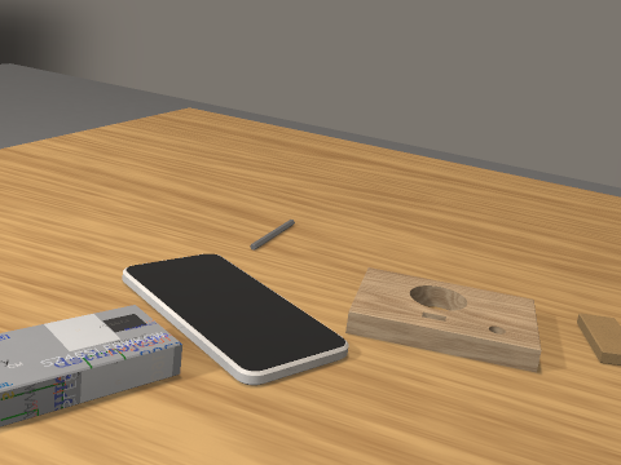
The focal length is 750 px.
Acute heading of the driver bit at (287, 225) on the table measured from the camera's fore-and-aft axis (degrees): 20
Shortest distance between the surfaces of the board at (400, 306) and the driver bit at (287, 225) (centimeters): 9
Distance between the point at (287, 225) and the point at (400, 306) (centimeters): 18
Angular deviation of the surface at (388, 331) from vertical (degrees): 0
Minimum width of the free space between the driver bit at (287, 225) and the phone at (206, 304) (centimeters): 4
